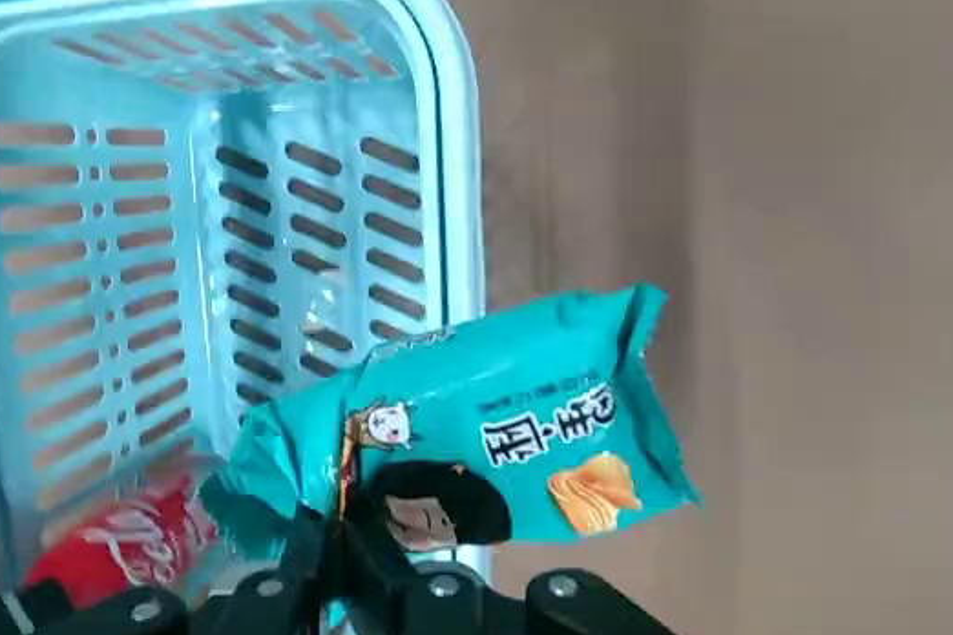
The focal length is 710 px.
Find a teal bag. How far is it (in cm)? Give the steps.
Position in the image: (506, 426)
Edges: (213, 476), (659, 402)
Span in pixels = sqrt((659 - 213)^2 + (476 - 402)^2) = 452 px
True span ≈ 9.4 cm
Depth = focal length * true span / span in pixels = 710 * 9.4 / 452 = 14.8 cm
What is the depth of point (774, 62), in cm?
35.9
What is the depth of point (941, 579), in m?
0.379
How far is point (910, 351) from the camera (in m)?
0.364
